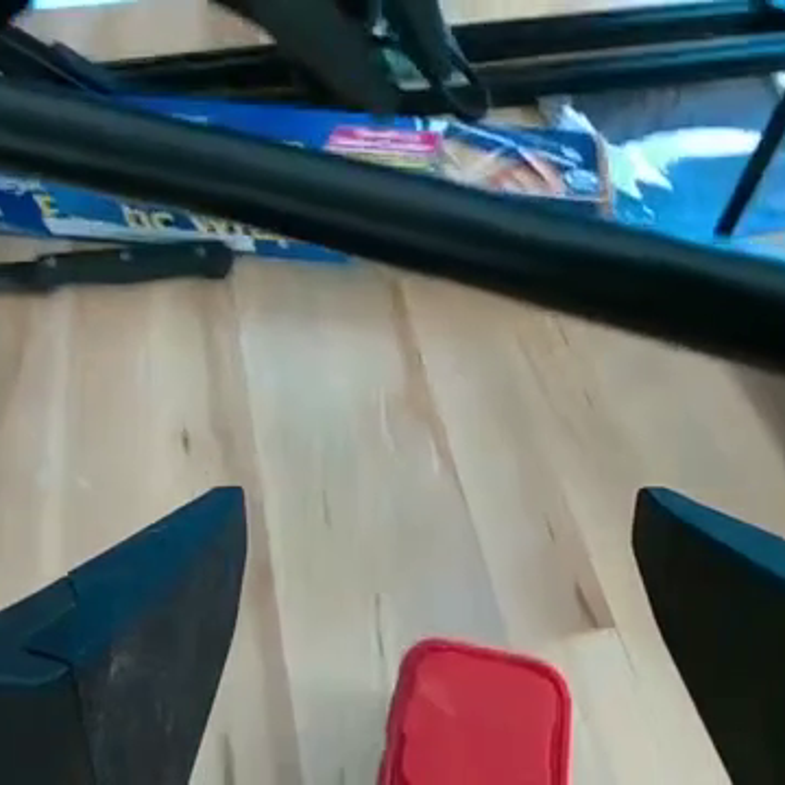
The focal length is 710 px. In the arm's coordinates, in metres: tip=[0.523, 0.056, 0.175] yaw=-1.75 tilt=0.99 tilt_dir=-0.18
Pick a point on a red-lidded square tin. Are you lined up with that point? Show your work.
Red-lidded square tin: pixel (478, 703)
Going straight down, the gripper lands at: (414, 686)
Error right in the image ≈ 0.017 m
Error up in the image ≈ -0.005 m
Image right, in the arm's axes = (cos(yaw), sin(yaw)) = (cos(-1.75), sin(-1.75)) = (-0.178, -0.984)
Image up, in the arm's axes = (-sin(yaw), cos(yaw)) = (0.984, -0.178)
Move = error right * image right + error up * image up = 0.017 * (-0.178, -0.984) + (-0.005) * (0.984, -0.178) = (-0.008, -0.016) m
Goal = tip + move = (0.523, 0.056) + (-0.008, -0.016) = (0.515, 0.040) m
Length of the move = sqrt((-0.008)^2 + (-0.016)^2) = 0.018 m
Lined up (within 0.02 m)? 0.018 < 0.02, so yes
